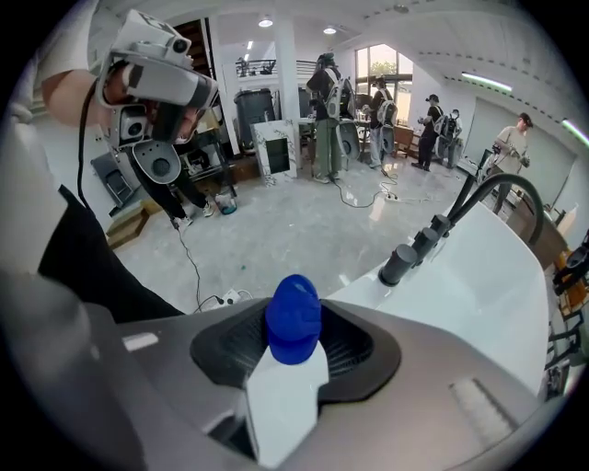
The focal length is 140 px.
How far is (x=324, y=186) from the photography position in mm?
1776

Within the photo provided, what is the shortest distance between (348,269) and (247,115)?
251.2 centimetres

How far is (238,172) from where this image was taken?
2005 mm

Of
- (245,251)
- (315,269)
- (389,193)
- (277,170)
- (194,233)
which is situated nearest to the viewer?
(315,269)

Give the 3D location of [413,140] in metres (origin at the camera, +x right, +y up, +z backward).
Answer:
(2.987, 2.378, -2.552)

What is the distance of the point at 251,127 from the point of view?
1488mm

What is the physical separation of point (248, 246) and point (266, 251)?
0.171 metres

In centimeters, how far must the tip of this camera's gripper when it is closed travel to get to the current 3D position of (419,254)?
31.7

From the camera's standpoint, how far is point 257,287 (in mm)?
870

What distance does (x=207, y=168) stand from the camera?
5.462 ft

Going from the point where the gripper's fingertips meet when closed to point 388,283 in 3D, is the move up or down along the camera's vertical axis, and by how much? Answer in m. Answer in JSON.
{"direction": "down", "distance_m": 0.059}

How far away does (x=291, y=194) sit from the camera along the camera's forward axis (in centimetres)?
167.9

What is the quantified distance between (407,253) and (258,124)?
1799mm

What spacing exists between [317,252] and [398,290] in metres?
0.797

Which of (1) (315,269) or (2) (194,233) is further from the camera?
(2) (194,233)

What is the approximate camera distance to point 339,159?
5.538 feet

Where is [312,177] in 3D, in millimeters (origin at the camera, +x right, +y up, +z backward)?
(215, 833, -2005)

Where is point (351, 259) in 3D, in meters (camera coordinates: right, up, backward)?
(0.390, -0.206, -0.972)

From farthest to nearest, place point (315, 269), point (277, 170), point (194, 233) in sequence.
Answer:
point (277, 170), point (194, 233), point (315, 269)

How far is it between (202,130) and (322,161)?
4.907 ft

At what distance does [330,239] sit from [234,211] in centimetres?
112.2

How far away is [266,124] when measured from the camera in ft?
4.411

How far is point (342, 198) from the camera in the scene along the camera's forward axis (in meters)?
1.546

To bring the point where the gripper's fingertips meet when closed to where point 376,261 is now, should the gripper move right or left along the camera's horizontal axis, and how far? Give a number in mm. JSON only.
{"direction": "right", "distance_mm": 591}

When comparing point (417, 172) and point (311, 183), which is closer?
point (311, 183)

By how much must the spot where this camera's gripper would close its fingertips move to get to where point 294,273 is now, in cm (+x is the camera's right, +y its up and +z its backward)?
(-2.2, -23.7, -82.8)

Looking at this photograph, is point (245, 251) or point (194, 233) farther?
point (194, 233)
